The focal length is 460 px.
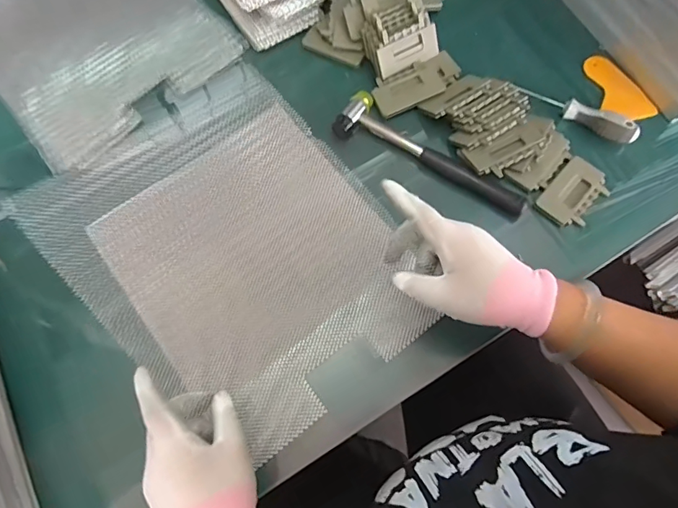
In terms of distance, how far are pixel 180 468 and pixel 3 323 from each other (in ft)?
1.05

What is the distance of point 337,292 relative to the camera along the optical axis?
1.525 ft

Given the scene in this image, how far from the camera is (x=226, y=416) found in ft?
1.28

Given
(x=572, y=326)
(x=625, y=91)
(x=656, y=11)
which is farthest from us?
(x=625, y=91)

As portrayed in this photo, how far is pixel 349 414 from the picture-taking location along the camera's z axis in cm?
53.0

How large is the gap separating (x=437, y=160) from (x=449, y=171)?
0.02 meters

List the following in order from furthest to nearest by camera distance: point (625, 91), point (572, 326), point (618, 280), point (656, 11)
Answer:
point (618, 280), point (625, 91), point (656, 11), point (572, 326)

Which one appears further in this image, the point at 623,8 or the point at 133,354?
the point at 623,8

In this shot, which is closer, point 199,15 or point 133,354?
point 133,354

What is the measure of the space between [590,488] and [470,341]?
10.59 inches

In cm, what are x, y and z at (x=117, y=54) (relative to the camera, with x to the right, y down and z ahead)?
(-29.0, -26.2, 60.0)

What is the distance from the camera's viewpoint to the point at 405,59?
592 mm

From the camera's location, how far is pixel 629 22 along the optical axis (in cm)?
55.6

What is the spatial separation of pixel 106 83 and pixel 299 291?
1.251ft

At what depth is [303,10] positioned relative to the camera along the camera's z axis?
59.7 centimetres

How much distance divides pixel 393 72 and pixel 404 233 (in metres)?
0.26

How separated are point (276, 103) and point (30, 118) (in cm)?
32.4

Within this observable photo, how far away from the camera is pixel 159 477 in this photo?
0.36 metres

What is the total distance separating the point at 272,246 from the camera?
0.46 meters

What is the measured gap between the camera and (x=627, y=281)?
0.66 metres

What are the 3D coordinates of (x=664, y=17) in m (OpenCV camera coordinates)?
(0.367, -0.267, 0.515)

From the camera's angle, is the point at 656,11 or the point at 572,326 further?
the point at 656,11

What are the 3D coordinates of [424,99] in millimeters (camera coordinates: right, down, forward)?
(105, -191, 564)
